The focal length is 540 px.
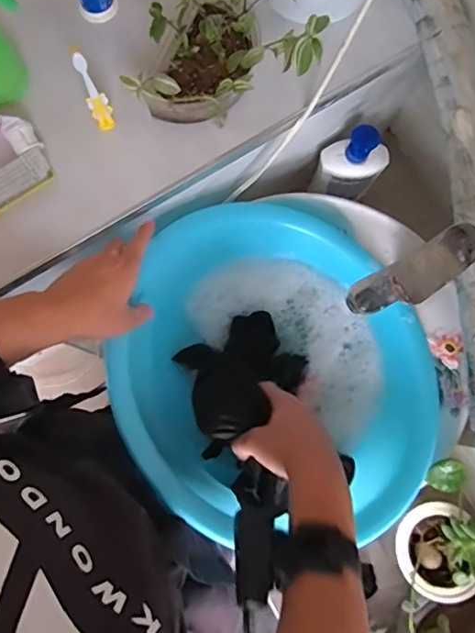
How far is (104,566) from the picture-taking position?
38.1cm

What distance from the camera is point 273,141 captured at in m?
0.623

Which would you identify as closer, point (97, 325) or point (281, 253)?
point (97, 325)

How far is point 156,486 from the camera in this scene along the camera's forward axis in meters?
0.509

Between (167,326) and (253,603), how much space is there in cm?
34.2

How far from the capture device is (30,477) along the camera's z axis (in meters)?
0.396

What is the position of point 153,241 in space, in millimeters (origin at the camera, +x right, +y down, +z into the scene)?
(-96, -86, 596)

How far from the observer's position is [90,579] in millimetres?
367

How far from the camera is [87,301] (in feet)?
1.559

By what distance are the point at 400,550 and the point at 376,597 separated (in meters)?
0.142

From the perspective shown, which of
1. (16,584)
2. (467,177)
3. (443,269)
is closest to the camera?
(16,584)

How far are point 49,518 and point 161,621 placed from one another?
98mm

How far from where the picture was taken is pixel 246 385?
2.358 feet

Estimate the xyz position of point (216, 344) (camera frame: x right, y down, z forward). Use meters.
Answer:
(-0.029, 0.034, 0.712)

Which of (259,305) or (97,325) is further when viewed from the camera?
(259,305)

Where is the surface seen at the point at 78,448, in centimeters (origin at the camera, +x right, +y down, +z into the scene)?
(-14.9, 12.0, 50.5)

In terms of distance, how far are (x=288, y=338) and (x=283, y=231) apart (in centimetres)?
14.1

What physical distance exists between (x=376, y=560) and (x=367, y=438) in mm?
228

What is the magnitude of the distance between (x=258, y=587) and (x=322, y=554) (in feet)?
0.188

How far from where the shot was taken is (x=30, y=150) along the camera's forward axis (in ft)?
1.752

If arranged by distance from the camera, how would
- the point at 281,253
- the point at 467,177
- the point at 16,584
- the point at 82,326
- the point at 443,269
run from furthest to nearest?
1. the point at 281,253
2. the point at 467,177
3. the point at 443,269
4. the point at 82,326
5. the point at 16,584

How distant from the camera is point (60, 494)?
1.312 ft

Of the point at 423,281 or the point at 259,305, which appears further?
the point at 259,305
